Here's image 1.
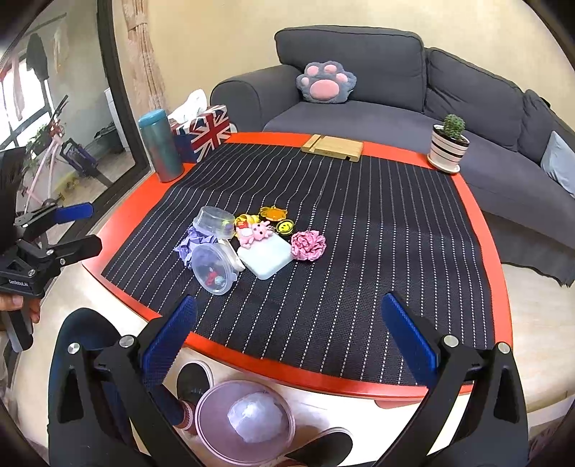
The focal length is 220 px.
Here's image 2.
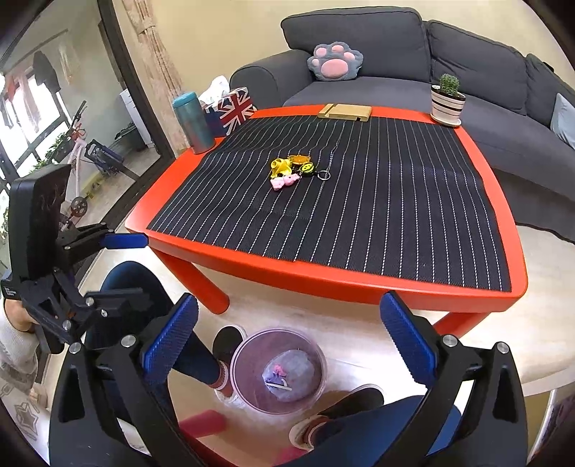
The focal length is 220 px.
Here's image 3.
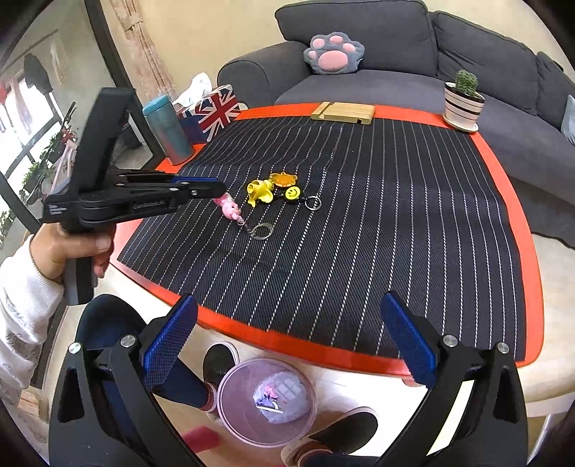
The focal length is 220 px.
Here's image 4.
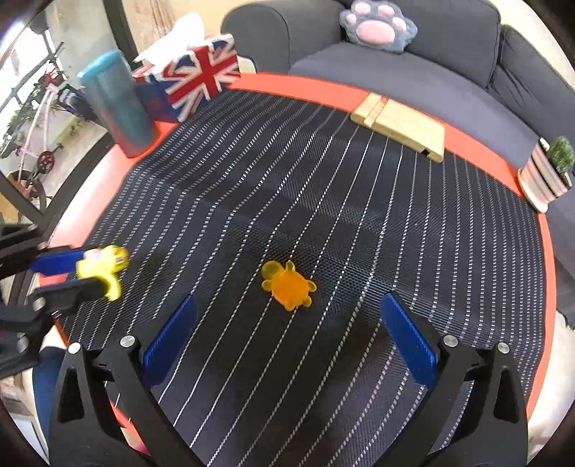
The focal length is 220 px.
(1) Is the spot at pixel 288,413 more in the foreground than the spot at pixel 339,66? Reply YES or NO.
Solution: YES.
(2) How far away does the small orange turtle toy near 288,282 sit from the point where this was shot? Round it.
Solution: Roughly 6 inches.
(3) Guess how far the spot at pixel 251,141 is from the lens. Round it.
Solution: Roughly 9 inches.
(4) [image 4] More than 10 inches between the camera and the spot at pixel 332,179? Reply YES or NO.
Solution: NO.
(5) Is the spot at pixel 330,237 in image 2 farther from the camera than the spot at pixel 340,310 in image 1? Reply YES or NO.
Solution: YES.
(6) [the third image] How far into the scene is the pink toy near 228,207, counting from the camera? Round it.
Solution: Roughly 9 inches.
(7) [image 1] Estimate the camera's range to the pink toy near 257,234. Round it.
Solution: Roughly 11 inches.
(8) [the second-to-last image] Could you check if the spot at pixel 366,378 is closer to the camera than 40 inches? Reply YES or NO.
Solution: YES.
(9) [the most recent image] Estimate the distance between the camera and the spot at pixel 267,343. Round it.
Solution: Roughly 6 inches.
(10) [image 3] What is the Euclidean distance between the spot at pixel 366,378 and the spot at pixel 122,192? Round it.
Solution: Roughly 26 inches.
